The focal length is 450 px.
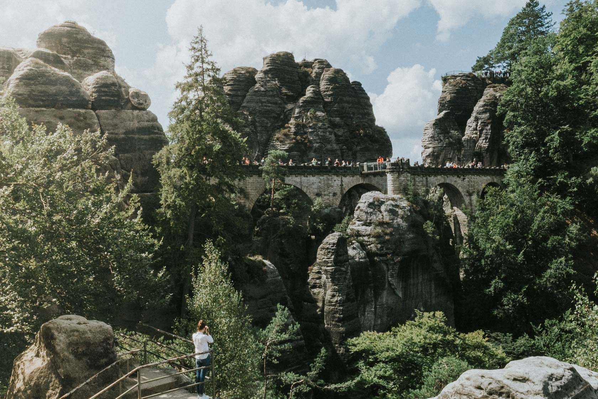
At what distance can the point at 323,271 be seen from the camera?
995 inches

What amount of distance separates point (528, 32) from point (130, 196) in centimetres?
5108

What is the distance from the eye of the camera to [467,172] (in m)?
42.5

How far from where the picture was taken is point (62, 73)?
2248 cm

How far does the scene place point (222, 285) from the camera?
1720 centimetres

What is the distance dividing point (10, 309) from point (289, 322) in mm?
12460

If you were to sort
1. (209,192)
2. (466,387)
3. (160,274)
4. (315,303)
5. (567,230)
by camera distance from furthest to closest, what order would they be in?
1. (567,230)
2. (315,303)
3. (209,192)
4. (160,274)
5. (466,387)

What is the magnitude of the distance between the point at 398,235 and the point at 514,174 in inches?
626

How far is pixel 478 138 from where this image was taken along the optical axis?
4725cm

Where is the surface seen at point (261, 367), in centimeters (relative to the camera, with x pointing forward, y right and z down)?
(2047, -169, 762)

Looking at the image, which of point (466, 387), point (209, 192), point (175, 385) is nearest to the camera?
point (466, 387)

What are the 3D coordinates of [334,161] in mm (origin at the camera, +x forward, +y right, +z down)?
(43250, 3438, -3643)

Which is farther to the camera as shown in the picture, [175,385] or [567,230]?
[567,230]

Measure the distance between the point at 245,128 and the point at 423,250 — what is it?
20.2 m

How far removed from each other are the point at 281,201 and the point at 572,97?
25.6m

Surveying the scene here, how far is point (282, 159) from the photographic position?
4041 centimetres

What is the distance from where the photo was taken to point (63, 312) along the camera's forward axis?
43.9ft

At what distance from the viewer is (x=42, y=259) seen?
13023mm

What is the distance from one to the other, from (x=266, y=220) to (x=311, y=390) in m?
12.0

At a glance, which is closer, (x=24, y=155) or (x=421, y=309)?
(x=24, y=155)

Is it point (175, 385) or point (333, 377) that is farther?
point (333, 377)

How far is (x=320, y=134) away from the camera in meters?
43.0

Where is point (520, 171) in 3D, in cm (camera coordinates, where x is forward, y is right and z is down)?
(3862, 1902, -243)
